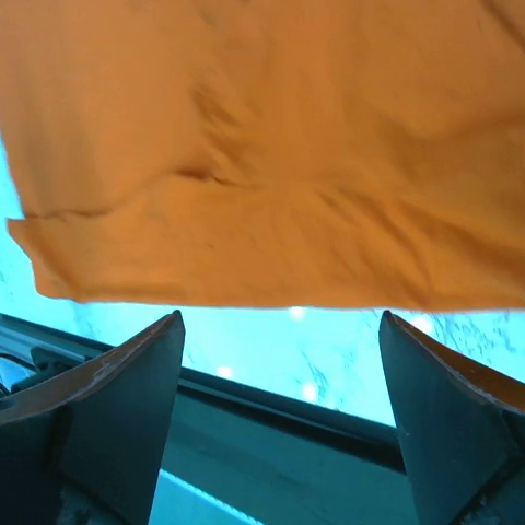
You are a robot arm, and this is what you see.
The along-axis distance from the fingertips to the orange cloth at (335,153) works out to 127 mm.
The sideways correction needed to align the end effector with the orange cloth is 31 mm right.
